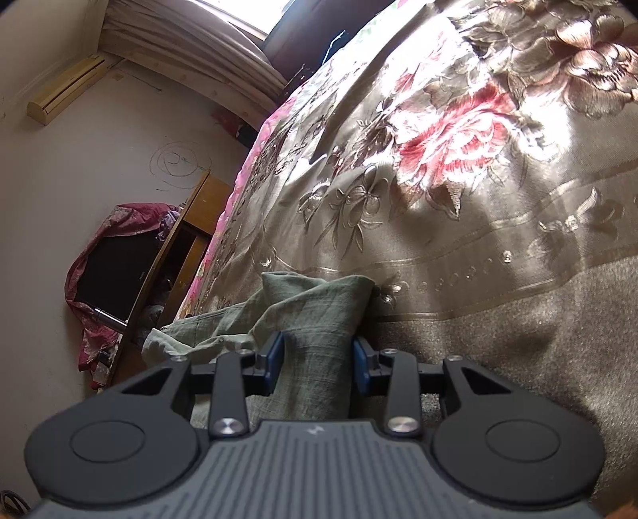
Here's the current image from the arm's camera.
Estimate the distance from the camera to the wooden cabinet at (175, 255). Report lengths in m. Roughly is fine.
1.4 m.
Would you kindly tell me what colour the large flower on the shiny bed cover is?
The large flower is pinkish red.
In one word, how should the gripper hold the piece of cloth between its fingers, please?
Gently
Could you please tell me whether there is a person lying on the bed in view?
No, nobody is lying on the bed in view.
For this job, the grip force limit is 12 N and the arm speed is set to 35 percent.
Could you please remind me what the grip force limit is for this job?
The grip force limit is 12 N.
